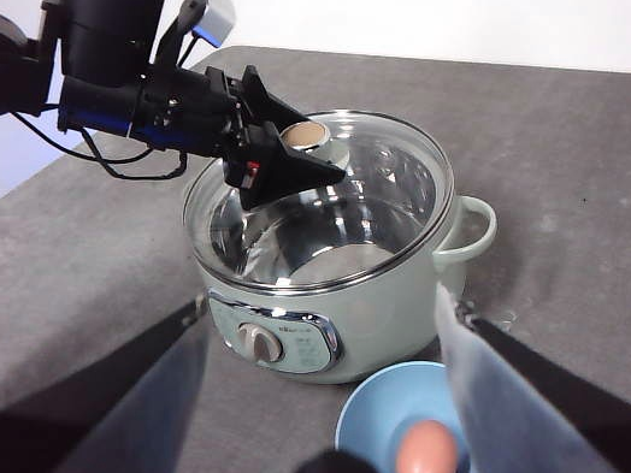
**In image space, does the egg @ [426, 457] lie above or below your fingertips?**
below

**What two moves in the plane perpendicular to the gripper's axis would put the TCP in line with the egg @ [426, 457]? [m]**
right 0.069m, then down 0.225m

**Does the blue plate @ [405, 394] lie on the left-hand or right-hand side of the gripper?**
right

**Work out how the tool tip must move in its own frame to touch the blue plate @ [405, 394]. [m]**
right 0.060m, then down 0.214m, then forward 0.222m

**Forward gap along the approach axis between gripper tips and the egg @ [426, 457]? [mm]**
172mm

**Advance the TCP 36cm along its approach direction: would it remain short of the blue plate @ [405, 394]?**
no

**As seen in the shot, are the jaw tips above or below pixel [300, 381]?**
above

